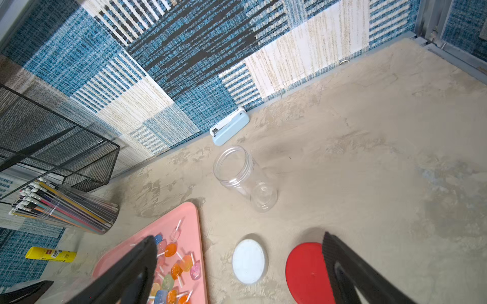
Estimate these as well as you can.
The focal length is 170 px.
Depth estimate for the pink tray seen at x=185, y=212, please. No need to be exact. 15 in
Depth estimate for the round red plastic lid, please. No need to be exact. 8 in
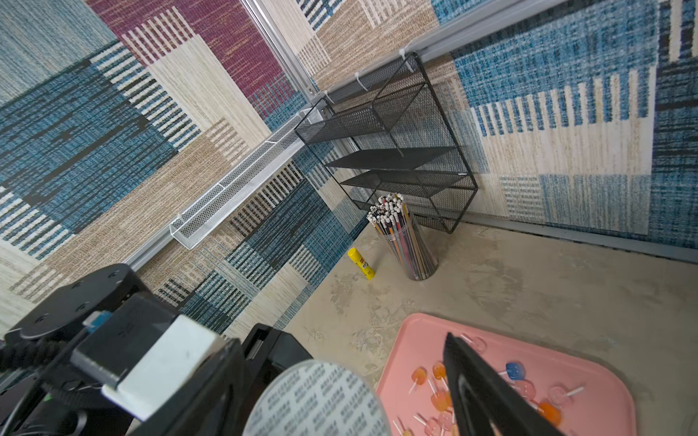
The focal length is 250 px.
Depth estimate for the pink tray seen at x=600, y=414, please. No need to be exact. 11 in
